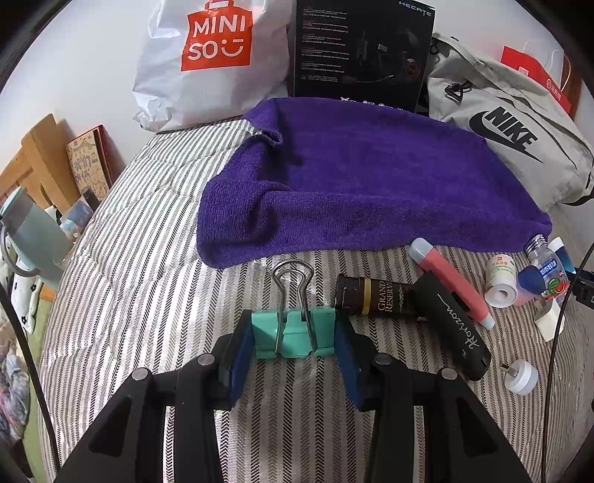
- Please report the distance between the lens and the brown tube seen at (375, 297).
(A) 12.1 centimeters
(B) 5.9 centimeters
- A
- Please report the distance between the lens and the pink marker seen at (452, 282).
(A) 22.1 centimeters
(B) 7.2 centimeters
(C) 38.6 centimeters
(D) 12.6 centimeters
- D
- Please report the distance between the lens and the teal binder clip seen at (293, 332).
(A) 15.9 centimeters
(B) 10.9 centimeters
- B
- Please report the distance between the lens and the black case seen at (452, 323).
(A) 10.3 centimeters
(B) 17.1 centimeters
- A
- Please report the distance between the lens and the purple towel seen at (371, 185).
(A) 86.0 centimeters
(B) 18.5 centimeters
(C) 39.9 centimeters
(D) 8.6 centimeters
- B
- Please report the distance between the lens and the point at (121, 320).
(A) 7.2 centimeters
(B) 20.0 centimeters
(C) 12.0 centimeters
(D) 33.4 centimeters
- C
